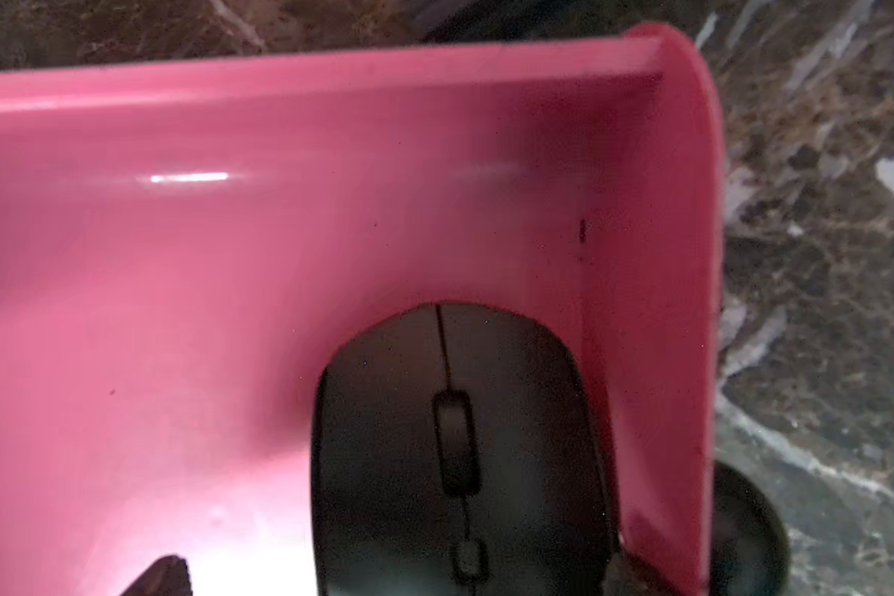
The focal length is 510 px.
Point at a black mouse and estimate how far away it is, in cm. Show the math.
Pixel: (462, 513)
Edge pixels: (314, 517), (610, 517)
Span in the image = 610 - 314 = 296 px
Real span ~ 5.6 cm
Depth = focal length * real span / span in the image = 510 * 5.6 / 296 = 9.6 cm
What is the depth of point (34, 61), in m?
0.18
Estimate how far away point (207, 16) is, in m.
0.16
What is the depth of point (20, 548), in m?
0.12
